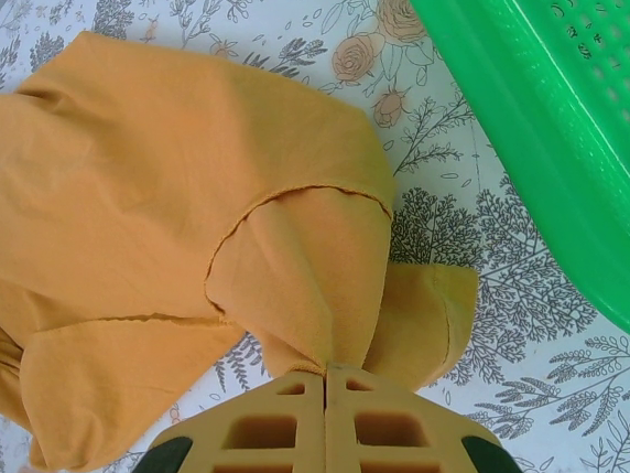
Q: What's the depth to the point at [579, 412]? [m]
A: 0.201 m.
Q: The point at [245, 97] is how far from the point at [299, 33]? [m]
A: 0.060 m.
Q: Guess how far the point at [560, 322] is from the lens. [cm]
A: 20.4 cm.
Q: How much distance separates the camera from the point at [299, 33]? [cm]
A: 27.1 cm.
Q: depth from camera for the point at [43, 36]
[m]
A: 0.411 m.
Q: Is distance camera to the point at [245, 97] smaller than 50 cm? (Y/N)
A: Y.
